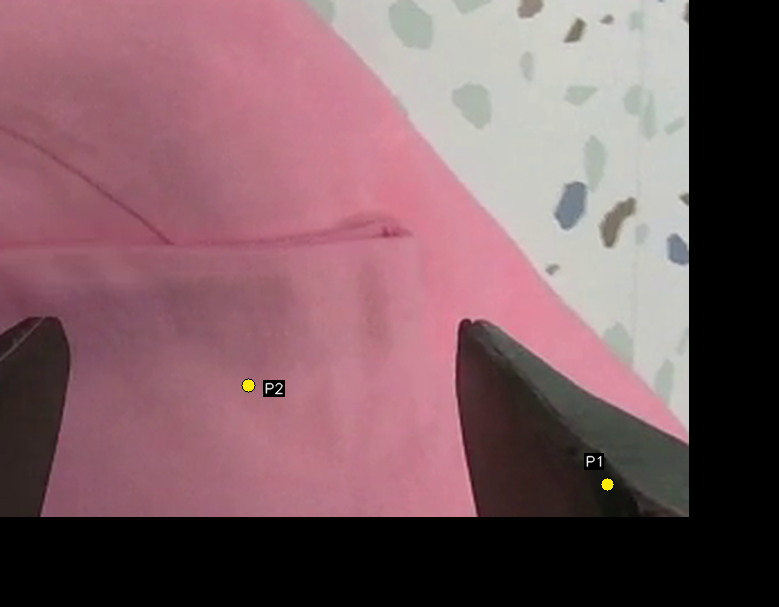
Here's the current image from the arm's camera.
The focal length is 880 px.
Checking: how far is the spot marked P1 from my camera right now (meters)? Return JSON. {"estimate_m": 0.083}
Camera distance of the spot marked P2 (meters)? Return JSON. {"estimate_m": 0.192}
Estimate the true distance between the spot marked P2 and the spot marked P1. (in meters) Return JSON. {"estimate_m": 0.118}
